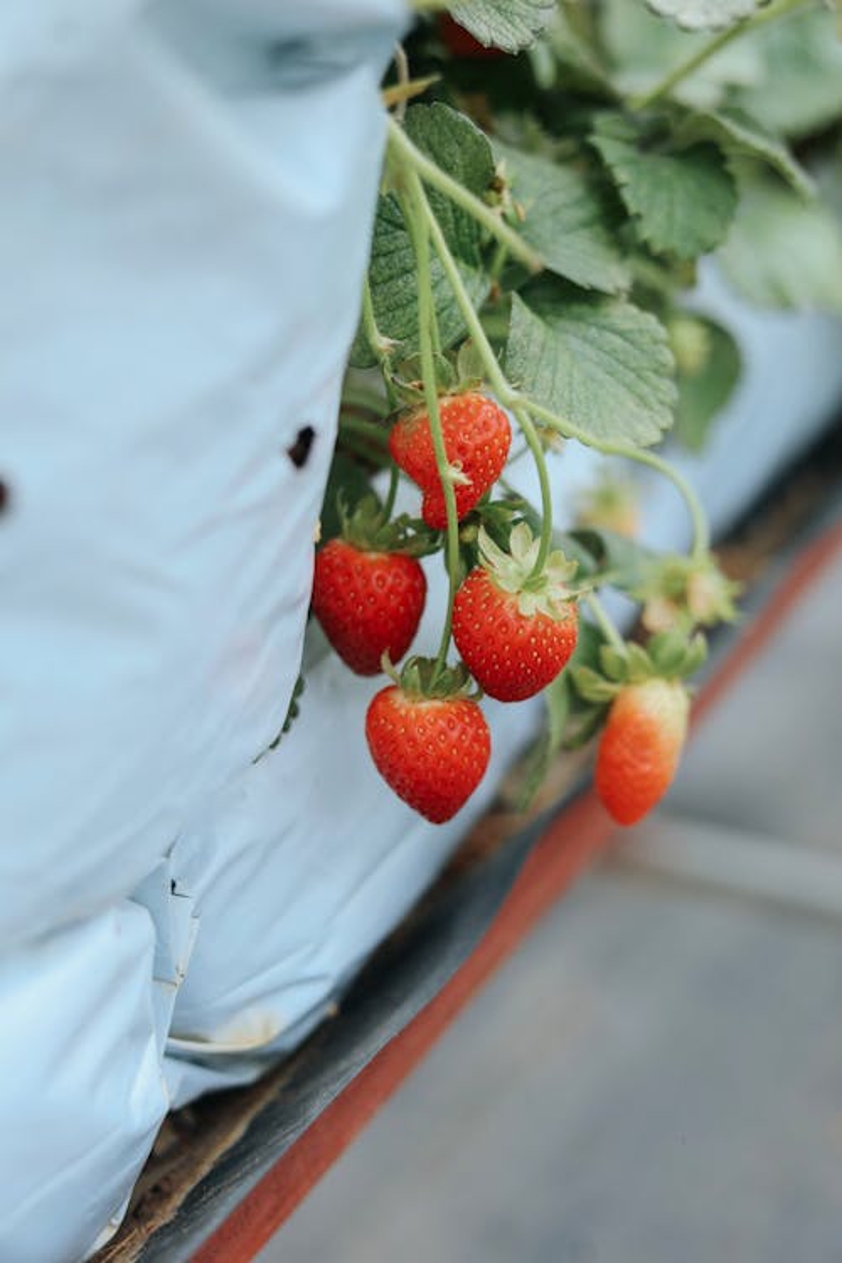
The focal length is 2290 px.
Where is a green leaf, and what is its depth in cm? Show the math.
Location: (455, 224)
Endpoints: (374, 362), (458, 113)
Span in pixels = √((458 - 374)² + (362 - 113)²) = 263 px
Real span ≈ 6.3 cm
Distance from the camera = focal length · real span / span in pixels = 2290 · 6.3 / 263 = 54.9 cm
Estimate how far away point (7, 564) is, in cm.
42.7
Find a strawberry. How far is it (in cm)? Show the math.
Location: (516, 618)
Endpoints: (512, 701), (521, 522)
Span in pixels = √((521 - 512)² + (701 - 522)²) = 179 px
Real span ≈ 4.1 cm
Distance from the camera = focal length · real span / span in pixels = 2290 · 4.1 / 179 = 52.5 cm
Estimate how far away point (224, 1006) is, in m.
0.56
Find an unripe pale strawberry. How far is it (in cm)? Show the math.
Location: (640, 746)
Endpoints: (617, 822), (662, 679)
Span in pixels = √((662 - 617)² + (822 - 679)²) = 150 px
Real span ≈ 4.0 cm
Distance from the camera = focal length · real span / span in pixels = 2290 · 4.0 / 150 = 61.1 cm
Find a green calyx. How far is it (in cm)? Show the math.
Location: (640, 664)
Endpoints: (575, 684), (706, 644)
Span in pixels = √((706 - 575)² + (684 - 644)²) = 137 px
Real span ≈ 3.7 cm
Distance from the camera = focal length · real span / span in pixels = 2290 · 3.7 / 137 = 61.8 cm
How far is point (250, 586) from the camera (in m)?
0.47
